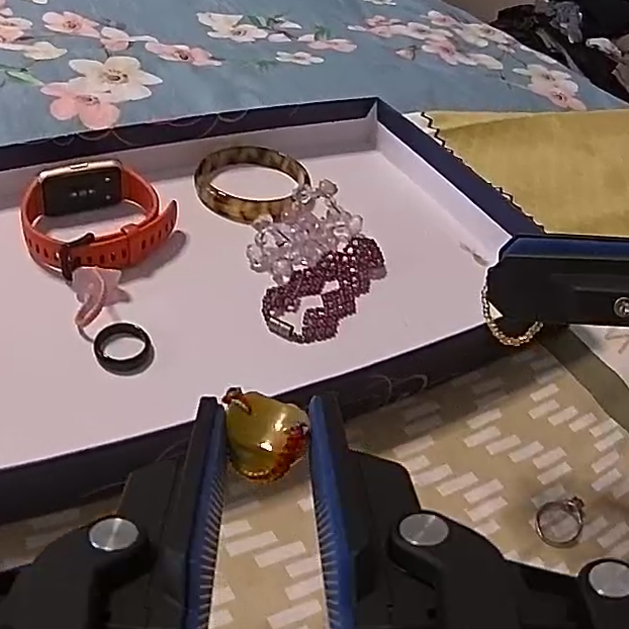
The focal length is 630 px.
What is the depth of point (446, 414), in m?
0.231
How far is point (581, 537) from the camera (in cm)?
18.7
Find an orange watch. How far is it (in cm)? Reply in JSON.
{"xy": [96, 184], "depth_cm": 30.0}
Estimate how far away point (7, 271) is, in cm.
26.6
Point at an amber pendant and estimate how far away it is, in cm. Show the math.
Pixel: (265, 431)
Opposite edges: (263, 396), (273, 480)
Size in pixels = sqrt((273 - 263)^2 + (480 - 396)^2) = 85 px
Physical size: about 1.8 cm
Distance = focal length * physical size / size in pixels = 630 * 1.8 / 85 = 13.3 cm
